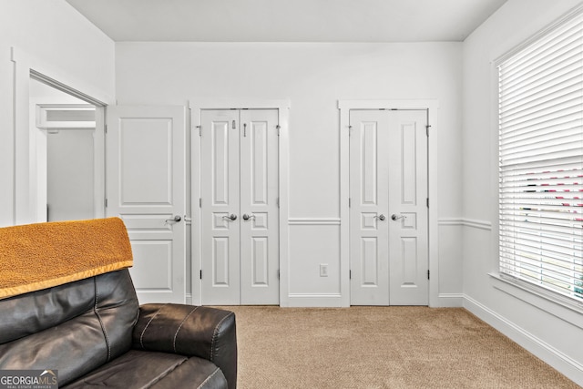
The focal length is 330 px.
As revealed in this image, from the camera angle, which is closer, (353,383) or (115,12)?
(353,383)

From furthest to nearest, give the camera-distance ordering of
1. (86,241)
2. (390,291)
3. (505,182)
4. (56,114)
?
(56,114), (390,291), (505,182), (86,241)

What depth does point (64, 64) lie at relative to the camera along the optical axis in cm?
278

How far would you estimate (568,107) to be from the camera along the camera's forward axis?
2.14 metres

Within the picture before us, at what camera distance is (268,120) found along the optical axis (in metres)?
3.53

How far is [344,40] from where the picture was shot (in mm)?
3473

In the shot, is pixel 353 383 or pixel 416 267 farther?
pixel 416 267

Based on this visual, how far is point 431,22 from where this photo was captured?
3.11m

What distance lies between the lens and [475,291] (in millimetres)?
3277

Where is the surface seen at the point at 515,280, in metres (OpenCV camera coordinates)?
(1.81, 0.69, 2.65)

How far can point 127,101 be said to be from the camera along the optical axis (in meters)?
3.53

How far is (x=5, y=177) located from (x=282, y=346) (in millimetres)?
2318

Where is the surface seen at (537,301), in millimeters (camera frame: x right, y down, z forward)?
(1795, 783, 2377)

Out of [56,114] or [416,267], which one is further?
[56,114]

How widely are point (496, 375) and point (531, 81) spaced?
2.13 m

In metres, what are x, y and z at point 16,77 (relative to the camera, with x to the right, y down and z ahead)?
(-1.90, -0.81, 2.25)

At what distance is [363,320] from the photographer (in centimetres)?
311

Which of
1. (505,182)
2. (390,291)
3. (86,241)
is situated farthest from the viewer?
(390,291)

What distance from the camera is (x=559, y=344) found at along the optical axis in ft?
7.15

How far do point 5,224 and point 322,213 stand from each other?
264 cm

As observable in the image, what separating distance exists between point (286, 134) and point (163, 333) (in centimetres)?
243

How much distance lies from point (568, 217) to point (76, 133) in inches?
220

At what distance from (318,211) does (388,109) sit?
1.33 metres
